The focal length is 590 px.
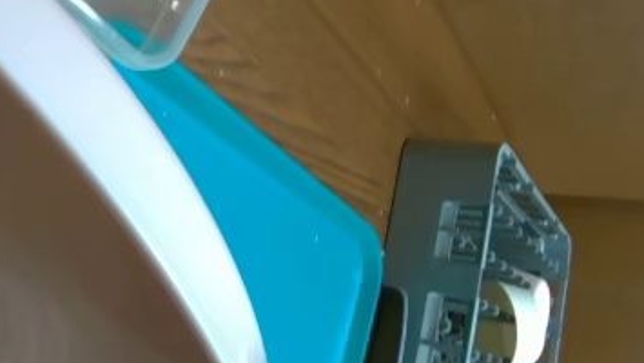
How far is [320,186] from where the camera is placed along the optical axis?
485mm

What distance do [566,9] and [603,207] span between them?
643 mm

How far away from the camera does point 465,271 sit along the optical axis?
0.596 meters

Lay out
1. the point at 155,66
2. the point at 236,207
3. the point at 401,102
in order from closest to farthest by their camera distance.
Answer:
the point at 155,66, the point at 236,207, the point at 401,102

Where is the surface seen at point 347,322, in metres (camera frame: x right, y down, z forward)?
(0.023, 0.136, 0.568)

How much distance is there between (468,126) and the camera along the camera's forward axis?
847 mm

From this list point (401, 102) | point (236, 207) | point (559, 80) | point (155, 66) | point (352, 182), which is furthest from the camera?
point (559, 80)

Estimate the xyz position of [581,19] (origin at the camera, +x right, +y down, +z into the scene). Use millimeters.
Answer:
(291, -183, 701)

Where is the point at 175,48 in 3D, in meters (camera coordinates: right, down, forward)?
(-0.056, -0.051, 0.222)

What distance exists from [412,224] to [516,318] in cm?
18.3

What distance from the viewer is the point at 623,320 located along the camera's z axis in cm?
113.2

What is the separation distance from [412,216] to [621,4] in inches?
12.56

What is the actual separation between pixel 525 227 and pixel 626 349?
522mm

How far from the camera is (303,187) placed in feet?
1.560

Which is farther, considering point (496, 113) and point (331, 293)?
point (496, 113)

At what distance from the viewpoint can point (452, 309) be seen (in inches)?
23.23

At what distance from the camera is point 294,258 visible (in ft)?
1.586

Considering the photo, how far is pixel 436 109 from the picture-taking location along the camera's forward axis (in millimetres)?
737

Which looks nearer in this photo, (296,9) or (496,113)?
(296,9)

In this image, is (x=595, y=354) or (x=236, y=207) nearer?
(x=236, y=207)

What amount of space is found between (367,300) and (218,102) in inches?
11.37

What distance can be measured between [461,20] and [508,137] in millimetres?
336

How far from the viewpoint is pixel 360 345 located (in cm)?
56.9
